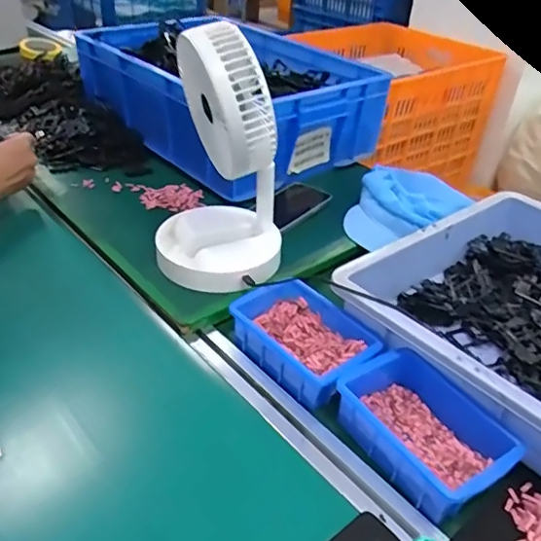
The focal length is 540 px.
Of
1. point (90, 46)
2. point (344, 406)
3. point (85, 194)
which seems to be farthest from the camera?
point (90, 46)

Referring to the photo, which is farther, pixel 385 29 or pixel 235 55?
pixel 385 29

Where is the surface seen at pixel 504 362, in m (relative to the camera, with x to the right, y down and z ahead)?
(0.248, 0.097, 0.575)

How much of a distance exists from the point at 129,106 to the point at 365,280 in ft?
1.71

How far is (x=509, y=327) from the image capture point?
60.6cm

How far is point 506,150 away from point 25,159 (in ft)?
4.10

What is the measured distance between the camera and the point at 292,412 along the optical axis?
57.8 cm

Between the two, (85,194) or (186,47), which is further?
(85,194)

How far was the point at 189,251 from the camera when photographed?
0.69m

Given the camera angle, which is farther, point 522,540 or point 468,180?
point 468,180

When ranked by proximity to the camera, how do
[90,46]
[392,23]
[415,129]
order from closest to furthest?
[90,46] < [415,129] < [392,23]

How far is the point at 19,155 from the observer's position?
0.72 m

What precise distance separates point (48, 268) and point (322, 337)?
41.8 cm

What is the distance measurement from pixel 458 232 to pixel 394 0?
3.390 feet

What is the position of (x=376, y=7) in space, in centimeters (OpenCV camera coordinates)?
(29.5, -73.5, 151.7)

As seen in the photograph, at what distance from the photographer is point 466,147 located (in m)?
1.46

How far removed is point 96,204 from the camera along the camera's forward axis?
2.586 ft

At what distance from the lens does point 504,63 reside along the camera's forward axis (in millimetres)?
1359

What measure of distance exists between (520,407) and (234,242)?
1.246ft

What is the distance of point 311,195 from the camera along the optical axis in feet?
2.91

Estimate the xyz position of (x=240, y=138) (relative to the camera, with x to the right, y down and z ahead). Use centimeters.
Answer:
(-2.9, -12.7, 52.4)

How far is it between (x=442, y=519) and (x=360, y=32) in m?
1.37

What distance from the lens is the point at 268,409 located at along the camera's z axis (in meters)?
0.54
